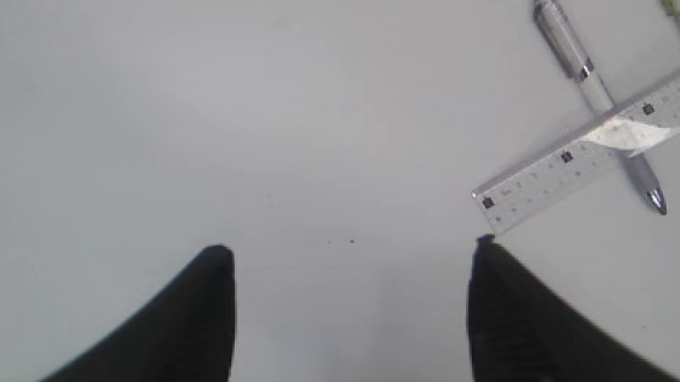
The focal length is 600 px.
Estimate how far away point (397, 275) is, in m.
0.330
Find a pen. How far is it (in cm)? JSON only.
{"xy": [555, 27], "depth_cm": 33.0}
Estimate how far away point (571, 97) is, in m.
0.335
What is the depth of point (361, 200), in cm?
33.1
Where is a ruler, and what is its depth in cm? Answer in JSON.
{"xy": [669, 107], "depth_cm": 32.4}
